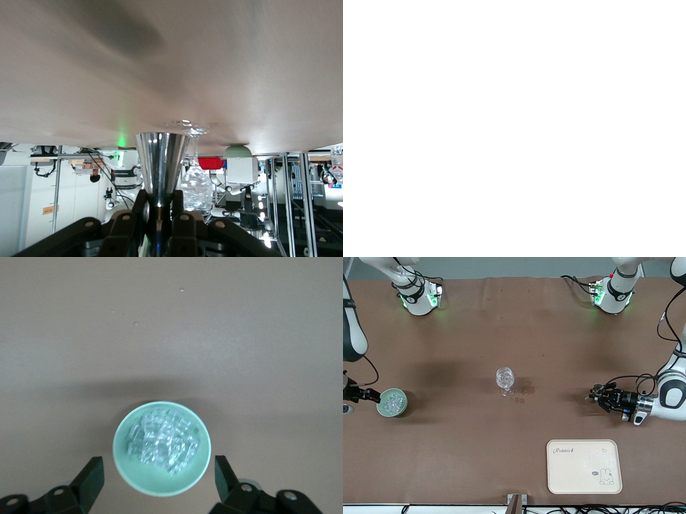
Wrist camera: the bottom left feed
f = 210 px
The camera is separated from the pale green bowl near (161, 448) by 31.7 centimetres.
